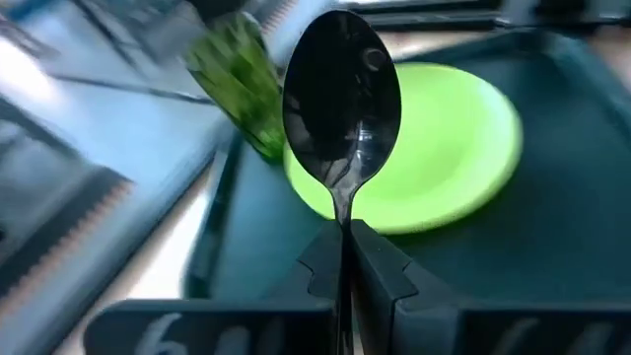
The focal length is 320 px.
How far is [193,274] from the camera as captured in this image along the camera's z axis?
1.081 ft

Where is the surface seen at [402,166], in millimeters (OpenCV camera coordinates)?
(92, -15, 346)

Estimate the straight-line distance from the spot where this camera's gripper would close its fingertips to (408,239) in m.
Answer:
0.207

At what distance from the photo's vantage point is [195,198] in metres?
0.428

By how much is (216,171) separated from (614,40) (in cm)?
50.0

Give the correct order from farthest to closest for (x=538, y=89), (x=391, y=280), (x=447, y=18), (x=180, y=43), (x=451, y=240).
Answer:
(x=180, y=43) > (x=447, y=18) > (x=538, y=89) > (x=451, y=240) > (x=391, y=280)

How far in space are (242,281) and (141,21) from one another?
3.763 metres

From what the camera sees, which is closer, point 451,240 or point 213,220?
point 451,240

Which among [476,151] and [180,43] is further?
[180,43]

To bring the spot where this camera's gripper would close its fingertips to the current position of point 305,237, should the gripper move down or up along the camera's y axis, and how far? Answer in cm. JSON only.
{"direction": "down", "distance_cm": 4.1}

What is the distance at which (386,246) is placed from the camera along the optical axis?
8.4cm

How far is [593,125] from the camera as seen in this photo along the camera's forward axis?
308 millimetres

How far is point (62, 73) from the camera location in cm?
368.6

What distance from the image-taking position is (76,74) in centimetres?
354.1

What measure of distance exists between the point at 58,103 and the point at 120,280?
394.0 cm

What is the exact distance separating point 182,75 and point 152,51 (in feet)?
2.440

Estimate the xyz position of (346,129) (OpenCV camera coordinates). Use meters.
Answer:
(0.010, -0.017, 0.106)

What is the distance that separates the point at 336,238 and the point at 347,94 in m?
0.048

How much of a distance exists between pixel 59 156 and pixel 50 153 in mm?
169

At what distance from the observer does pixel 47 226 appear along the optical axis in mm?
2038

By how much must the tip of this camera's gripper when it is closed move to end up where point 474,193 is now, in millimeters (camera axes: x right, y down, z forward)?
(134, -6, 181)

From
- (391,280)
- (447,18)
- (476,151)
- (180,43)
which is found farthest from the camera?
(180,43)

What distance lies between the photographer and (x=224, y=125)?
48.9cm

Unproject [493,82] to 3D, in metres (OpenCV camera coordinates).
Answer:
(0.214, -0.119, 0.385)

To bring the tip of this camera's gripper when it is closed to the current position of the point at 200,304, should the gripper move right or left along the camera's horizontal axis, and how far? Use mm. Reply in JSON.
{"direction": "left", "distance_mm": 23}

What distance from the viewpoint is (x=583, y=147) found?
298 millimetres
